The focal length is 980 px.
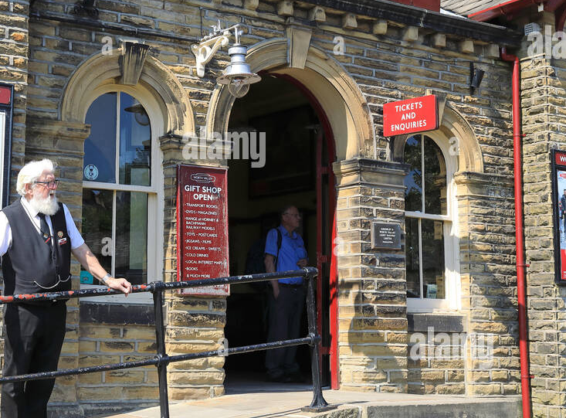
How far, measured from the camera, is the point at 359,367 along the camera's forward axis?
10129mm

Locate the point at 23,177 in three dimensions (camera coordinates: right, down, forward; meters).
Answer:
(-1.62, -0.20, 6.01)

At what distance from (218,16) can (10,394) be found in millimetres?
4841

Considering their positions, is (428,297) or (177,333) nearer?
(177,333)

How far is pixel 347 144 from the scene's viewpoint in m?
10.4

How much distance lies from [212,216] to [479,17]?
4599mm

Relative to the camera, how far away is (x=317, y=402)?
732 cm

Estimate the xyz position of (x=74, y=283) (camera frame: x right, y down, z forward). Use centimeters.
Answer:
(-186, 66, 863)

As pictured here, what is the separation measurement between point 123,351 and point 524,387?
5020 mm

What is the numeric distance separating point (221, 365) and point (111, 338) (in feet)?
3.61

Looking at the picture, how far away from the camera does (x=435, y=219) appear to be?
11.3 metres

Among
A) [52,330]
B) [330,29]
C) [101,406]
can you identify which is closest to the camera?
[52,330]

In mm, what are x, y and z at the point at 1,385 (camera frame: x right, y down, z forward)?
(-2068, 1299, 7089)

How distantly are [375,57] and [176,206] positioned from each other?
3098mm

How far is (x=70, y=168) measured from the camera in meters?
8.44

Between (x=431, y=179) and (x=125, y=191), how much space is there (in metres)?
3.92

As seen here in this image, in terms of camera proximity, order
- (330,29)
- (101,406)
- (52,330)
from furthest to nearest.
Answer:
(330,29) → (101,406) → (52,330)

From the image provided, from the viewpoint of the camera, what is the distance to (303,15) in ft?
33.3

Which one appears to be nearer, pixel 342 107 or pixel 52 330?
pixel 52 330

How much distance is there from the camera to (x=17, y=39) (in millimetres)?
7768

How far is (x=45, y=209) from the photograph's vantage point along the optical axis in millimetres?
5998

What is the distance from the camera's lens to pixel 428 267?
11.2 metres

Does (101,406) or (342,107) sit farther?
(342,107)
